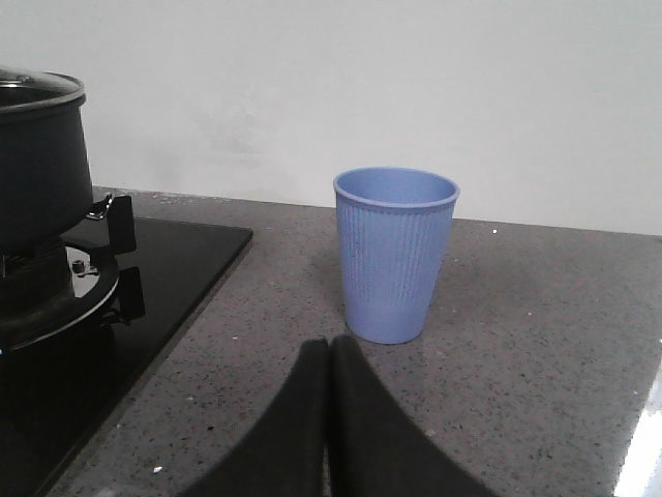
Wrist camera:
### the depth at the pot seen at (36,155), in centimeters? Number only.
30.5

### What's the as-the-crow-flies distance from the pale blue ribbed cup seen at (395,254) to the pot seen at (36,155), in centimeters? Number only.
22.2

### Okay, the pale blue ribbed cup seen at (395,254) versus point (98,267): which one's closer to the camera?
pale blue ribbed cup seen at (395,254)

### What's the depth of point (47,142) in this frame, in centimeters? Number only.
31.1

### What's the 3D distance point (98,267) to point (397,213), in centimeters? Number only.
25.1

### how far is it point (17,187) to point (343,77)
(Unit: centimeters) Number only.
33.8

